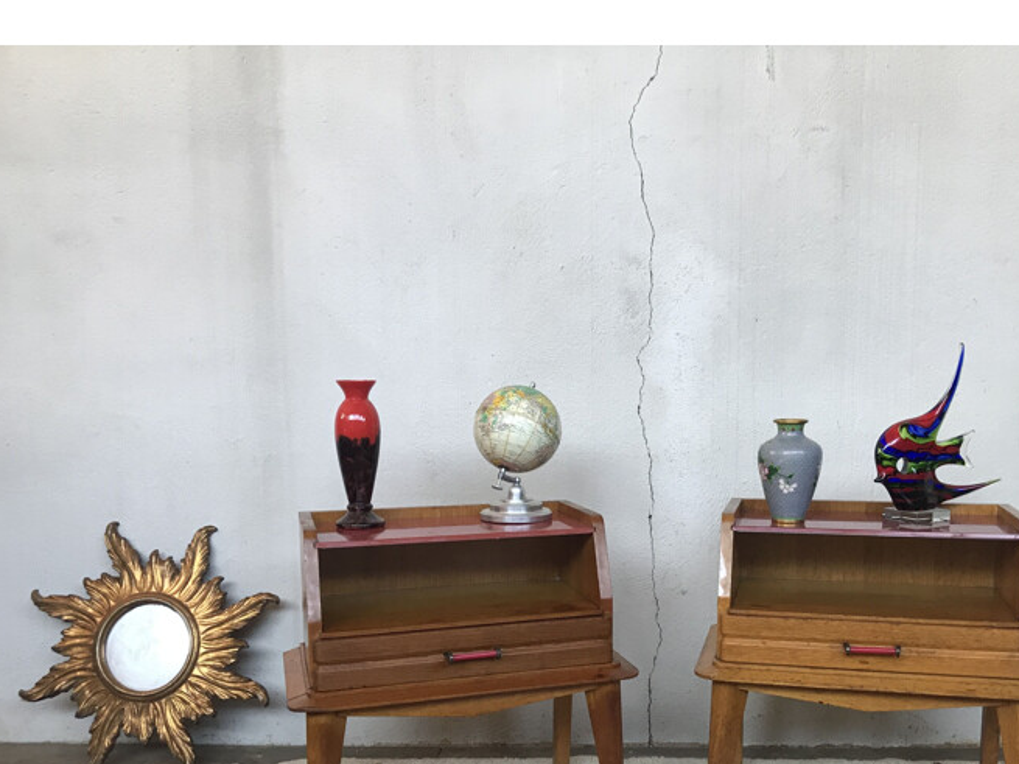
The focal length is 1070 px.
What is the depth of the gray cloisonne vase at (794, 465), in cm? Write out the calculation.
Edges: (789, 418), (789, 526)
Physical size ≈ 29.2 cm
Apparent size = 526 - 418 = 108 px
Distance = focal length · physical size / apparent size = 1070 · 29.2 / 108 = 289.3 cm
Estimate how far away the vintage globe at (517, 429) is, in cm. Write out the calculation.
Edges: (517, 385), (517, 474)
Physical size ≈ 24.0 cm
Apparent size = 474 - 385 = 89 px
Distance = focal length · physical size / apparent size = 1070 · 24.0 / 89 = 288.5 cm
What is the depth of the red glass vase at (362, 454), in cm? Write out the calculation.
Edges: (356, 379), (361, 530)
Physical size ≈ 39.7 cm
Apparent size = √((361 - 356)² + (530 - 379)²) = 151 px
Distance = focal length · physical size / apparent size = 1070 · 39.7 / 151 = 281.3 cm
